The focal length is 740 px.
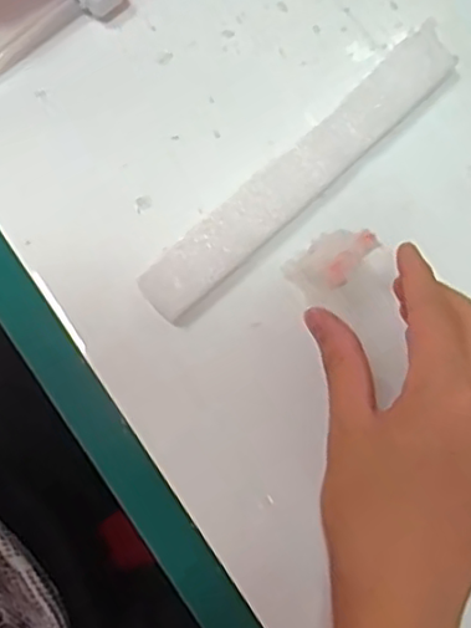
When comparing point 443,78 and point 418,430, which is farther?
point 443,78

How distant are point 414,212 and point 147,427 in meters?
0.178

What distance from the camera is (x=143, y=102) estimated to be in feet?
1.289

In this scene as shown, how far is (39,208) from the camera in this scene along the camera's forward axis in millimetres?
379

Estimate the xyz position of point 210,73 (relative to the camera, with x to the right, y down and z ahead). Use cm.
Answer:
(-1.4, -13.3, 39.9)

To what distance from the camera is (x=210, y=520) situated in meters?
0.372

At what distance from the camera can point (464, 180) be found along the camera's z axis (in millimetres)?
394

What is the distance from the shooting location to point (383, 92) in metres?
0.381

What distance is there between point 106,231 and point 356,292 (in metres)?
0.131

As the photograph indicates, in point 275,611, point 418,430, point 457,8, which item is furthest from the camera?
point 457,8

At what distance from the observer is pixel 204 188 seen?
0.383 meters

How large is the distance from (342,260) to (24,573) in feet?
0.962

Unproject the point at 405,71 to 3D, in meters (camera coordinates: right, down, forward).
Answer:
(0.091, -0.129, 0.383)

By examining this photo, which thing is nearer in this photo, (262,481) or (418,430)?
(418,430)

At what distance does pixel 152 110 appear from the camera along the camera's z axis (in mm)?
393

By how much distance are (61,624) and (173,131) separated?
0.301m

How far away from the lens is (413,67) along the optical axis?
383 millimetres

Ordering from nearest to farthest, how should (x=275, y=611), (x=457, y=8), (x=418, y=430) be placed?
(x=418, y=430), (x=275, y=611), (x=457, y=8)

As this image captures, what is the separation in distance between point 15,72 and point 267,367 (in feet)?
0.683

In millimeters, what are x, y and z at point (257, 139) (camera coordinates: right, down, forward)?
(12, -94, 391)

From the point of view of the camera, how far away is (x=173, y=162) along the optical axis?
38.8 cm

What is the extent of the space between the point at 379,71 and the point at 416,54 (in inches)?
0.89

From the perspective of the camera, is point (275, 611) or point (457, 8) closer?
point (275, 611)
